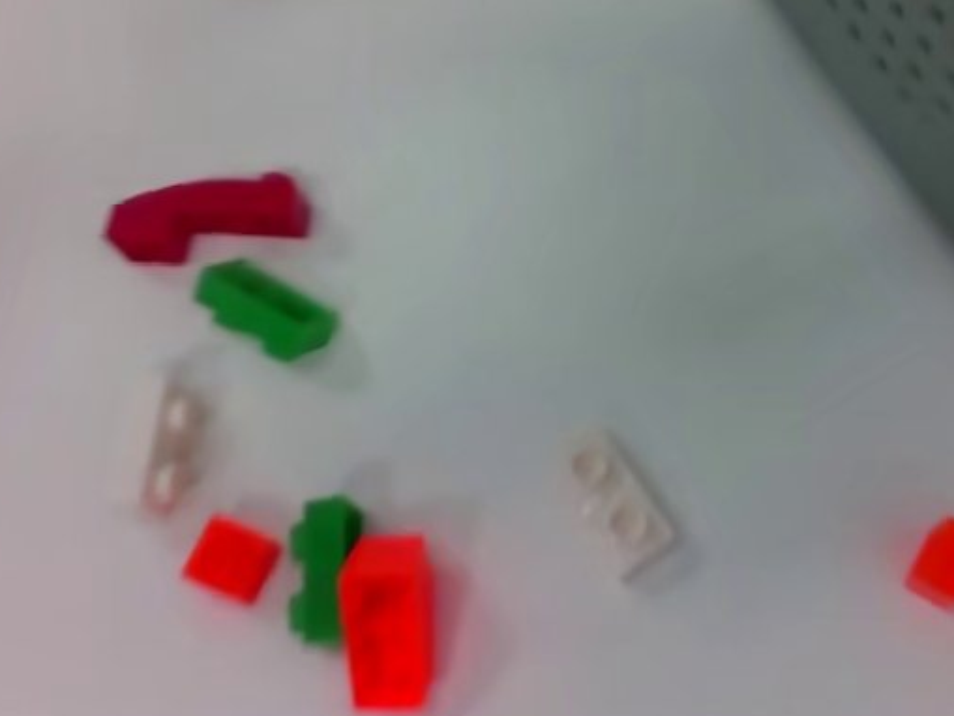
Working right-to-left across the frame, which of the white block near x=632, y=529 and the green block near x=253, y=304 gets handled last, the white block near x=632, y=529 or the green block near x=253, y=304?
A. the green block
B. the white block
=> A
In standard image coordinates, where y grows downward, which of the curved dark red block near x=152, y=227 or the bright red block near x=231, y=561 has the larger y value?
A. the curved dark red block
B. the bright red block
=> B
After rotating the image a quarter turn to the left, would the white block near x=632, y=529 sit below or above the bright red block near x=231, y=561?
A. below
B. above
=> B
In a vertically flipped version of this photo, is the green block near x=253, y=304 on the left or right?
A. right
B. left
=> B
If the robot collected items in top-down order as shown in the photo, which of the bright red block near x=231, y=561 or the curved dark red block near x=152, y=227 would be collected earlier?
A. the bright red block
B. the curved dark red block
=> B
